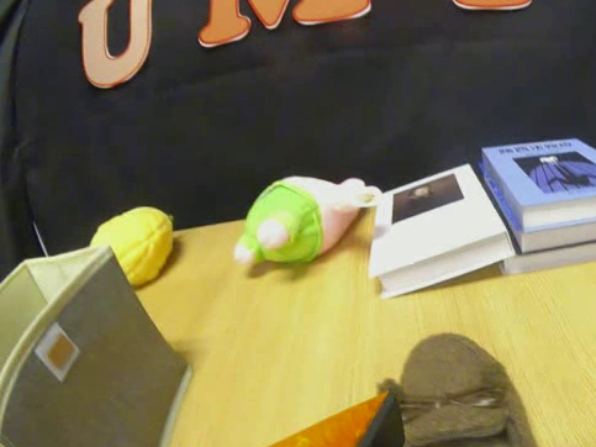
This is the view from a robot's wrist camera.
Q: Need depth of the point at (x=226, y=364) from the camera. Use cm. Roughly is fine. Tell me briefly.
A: I'd estimate 40 centimetres.
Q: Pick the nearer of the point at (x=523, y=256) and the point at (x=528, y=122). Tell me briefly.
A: The point at (x=523, y=256) is closer.
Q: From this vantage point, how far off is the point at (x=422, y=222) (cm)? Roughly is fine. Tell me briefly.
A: Estimated at 47 centimetres.
